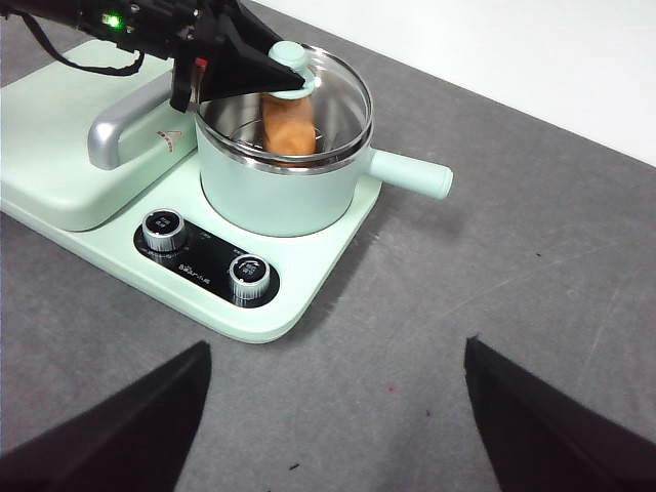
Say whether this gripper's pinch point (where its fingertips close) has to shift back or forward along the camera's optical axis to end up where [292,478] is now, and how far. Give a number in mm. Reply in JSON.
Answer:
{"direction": "forward", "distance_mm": 230}

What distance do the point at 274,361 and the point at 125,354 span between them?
0.12 m

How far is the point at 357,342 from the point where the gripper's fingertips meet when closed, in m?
0.32

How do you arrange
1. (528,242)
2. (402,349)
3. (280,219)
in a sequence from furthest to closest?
(528,242), (402,349), (280,219)

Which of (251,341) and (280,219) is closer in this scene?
(251,341)

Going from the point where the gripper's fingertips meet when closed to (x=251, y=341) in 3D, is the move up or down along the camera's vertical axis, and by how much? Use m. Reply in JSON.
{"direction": "down", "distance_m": 0.050}

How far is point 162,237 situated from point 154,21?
16.0 centimetres

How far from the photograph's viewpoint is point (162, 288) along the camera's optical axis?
0.37m

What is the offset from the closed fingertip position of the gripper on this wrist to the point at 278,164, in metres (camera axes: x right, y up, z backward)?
(-0.047, 0.092, -0.240)

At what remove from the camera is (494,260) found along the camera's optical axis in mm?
529

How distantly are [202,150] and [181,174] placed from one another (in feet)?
0.21

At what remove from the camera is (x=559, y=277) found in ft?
1.74

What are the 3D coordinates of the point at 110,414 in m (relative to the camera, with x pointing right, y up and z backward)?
(-0.041, -0.031, -0.084)

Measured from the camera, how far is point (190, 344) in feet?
1.32

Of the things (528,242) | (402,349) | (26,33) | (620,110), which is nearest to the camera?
(402,349)

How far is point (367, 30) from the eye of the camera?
76.7 centimetres

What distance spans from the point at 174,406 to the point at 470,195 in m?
0.54

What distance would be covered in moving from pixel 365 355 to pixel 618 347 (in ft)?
0.89

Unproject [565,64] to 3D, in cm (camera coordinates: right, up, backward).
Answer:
(33.3, 26.3, -67.5)

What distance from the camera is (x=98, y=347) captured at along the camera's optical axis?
0.39m

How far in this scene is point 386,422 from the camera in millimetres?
391

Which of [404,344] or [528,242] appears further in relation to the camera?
[528,242]

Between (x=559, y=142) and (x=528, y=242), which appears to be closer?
(x=528, y=242)

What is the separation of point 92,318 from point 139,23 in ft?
0.80

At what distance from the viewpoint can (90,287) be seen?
0.42m

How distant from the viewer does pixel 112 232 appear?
1.296 ft

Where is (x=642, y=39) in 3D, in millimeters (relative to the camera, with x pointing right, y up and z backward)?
(409, 274, -616)
